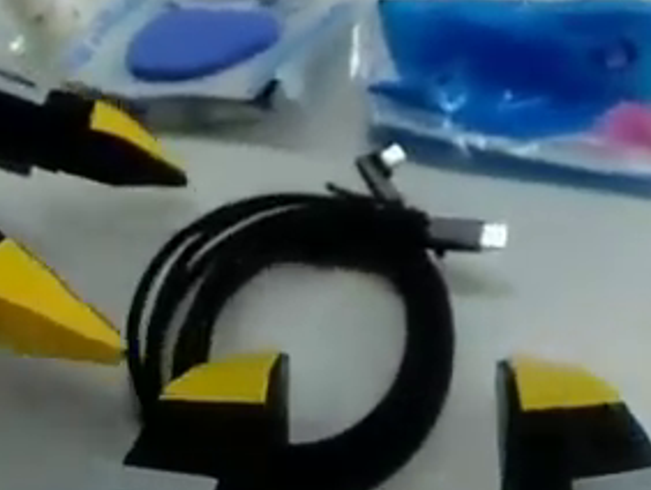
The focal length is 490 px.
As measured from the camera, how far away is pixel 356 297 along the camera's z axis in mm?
163

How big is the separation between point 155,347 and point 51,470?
0.067m

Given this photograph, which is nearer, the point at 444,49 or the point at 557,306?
the point at 557,306

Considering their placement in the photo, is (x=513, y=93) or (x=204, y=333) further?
(x=513, y=93)

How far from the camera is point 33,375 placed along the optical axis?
0.559ft

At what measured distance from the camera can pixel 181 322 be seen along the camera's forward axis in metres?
0.168

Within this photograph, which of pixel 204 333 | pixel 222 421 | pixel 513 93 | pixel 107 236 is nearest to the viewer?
pixel 222 421

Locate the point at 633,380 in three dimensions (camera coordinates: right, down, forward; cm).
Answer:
(8.8, 4.5, 12.2)

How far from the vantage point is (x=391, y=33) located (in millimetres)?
198

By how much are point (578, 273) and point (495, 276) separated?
28 mm

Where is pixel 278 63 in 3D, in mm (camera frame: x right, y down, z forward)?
(-24, -87, 225)

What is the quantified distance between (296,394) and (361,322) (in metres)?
0.031

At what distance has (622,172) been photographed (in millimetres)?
156

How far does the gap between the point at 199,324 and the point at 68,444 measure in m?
0.072

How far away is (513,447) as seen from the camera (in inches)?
3.21

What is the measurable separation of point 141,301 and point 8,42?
407mm

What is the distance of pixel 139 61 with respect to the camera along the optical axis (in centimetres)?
26.7

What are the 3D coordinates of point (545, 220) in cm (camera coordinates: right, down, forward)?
(7.7, -0.7, 16.1)

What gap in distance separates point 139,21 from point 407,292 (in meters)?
0.279

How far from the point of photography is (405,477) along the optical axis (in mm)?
126

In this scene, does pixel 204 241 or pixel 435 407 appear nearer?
pixel 435 407

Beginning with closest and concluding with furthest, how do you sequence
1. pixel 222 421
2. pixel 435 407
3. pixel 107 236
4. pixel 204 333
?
pixel 222 421 < pixel 435 407 < pixel 204 333 < pixel 107 236

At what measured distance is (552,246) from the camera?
0.155 metres
